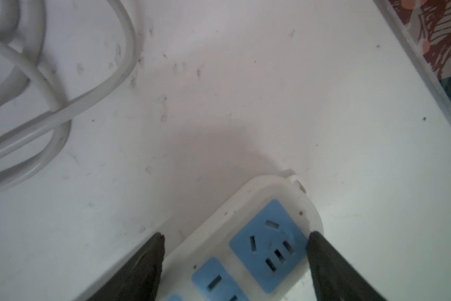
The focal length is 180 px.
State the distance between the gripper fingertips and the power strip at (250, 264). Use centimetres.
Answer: 1.3 centimetres.
